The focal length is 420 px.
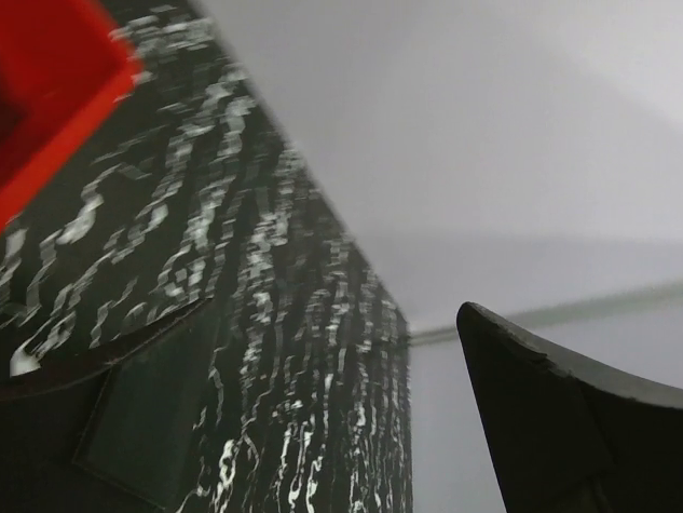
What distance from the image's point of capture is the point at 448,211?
33.00 inches

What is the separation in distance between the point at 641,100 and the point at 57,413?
81.2cm

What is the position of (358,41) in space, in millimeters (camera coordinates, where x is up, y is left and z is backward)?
(312, -25, -611)

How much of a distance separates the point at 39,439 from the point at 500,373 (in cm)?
10.3

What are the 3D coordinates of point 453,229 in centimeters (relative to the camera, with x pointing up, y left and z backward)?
(5.6, -23.3, -87.2)

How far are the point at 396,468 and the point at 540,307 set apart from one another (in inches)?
21.12

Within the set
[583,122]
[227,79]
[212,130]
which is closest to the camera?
[212,130]

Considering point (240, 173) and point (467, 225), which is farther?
point (467, 225)

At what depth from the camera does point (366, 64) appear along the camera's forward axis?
63.5cm

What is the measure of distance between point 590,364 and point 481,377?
0.04 metres

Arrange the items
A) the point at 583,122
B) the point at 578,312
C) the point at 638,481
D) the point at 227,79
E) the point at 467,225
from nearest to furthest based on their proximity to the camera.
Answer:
the point at 638,481, the point at 227,79, the point at 583,122, the point at 467,225, the point at 578,312

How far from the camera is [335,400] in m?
0.67

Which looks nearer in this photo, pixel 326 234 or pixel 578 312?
pixel 326 234

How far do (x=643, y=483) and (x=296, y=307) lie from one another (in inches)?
23.00

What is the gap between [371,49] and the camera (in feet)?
2.02

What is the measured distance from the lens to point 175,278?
43.1 cm

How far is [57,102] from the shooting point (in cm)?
33.4

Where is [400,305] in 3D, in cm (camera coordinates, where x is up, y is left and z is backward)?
(-12.6, -15.3, -108.6)

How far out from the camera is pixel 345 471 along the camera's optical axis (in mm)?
635

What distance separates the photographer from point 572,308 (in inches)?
40.16

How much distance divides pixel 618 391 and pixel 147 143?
1.544 feet

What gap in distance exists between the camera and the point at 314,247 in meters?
0.74

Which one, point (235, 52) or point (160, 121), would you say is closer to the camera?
point (160, 121)
